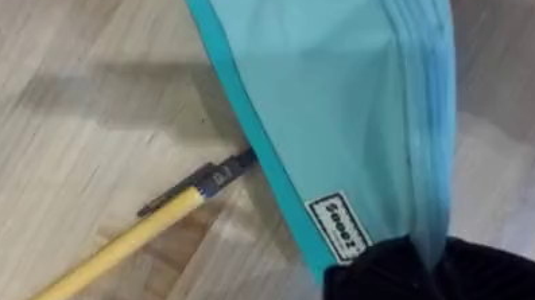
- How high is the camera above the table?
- ~25.2 centimetres.
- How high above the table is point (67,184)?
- ~0.0 centimetres.
